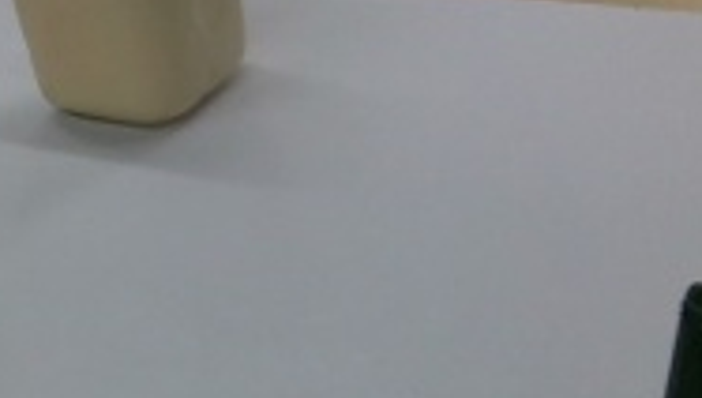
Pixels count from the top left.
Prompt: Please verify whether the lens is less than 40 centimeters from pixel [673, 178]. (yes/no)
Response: yes

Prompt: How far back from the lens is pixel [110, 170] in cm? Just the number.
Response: 33.1

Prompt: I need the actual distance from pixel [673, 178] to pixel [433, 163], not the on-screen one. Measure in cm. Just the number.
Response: 8.1

